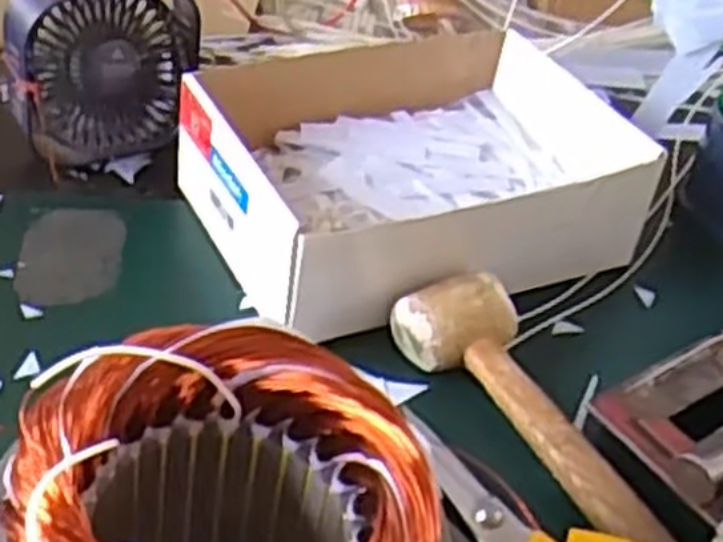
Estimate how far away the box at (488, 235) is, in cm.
63.6
